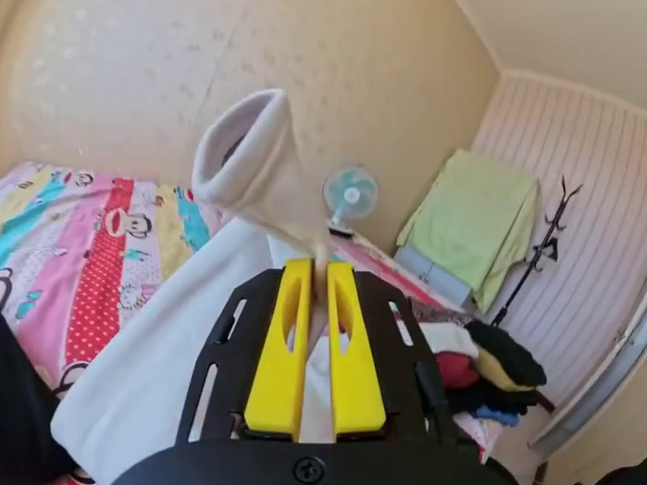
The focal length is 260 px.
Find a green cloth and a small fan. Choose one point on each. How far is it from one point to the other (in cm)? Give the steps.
Green cloth: pixel (476, 222), depth ≈ 192.4 cm
Small fan: pixel (351, 193), depth ≈ 153.2 cm
Offset across the image ≈ 110.7 cm
Depth offset = 192.4 − 153.2 = 39.2 cm
Distance = √(offset across the image² + depth offset²) = √(110.7² + 39.2²) = 117.4 cm
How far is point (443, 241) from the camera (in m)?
2.073
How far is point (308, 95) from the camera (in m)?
1.338
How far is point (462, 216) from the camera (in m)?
2.017
